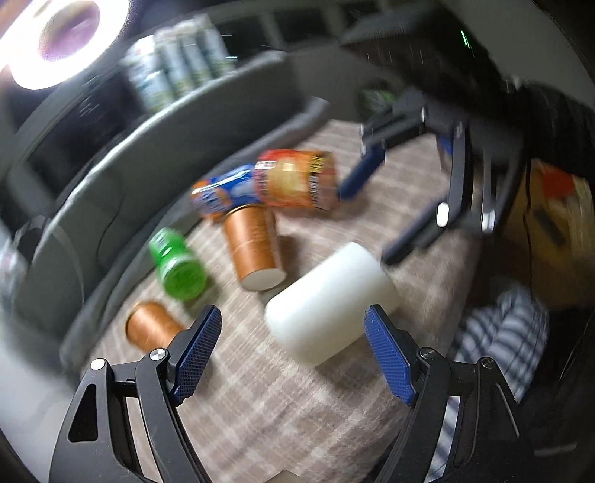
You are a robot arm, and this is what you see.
Of the spot at pixel column 361, row 392 and the spot at pixel column 292, row 248, the one with the larger depth is the spot at pixel column 292, row 248.
From the viewpoint of this photo, the spot at pixel column 466, row 295 is 7.4 in away.
From the spot at pixel column 361, row 392 to the spot at pixel column 272, row 250 it is 6.6 in.
The spot at pixel column 272, row 250 has a depth from the camera of 9.6 in.
Judging by eye, the spot at pixel column 109, row 182 is 11.1 in from the camera.
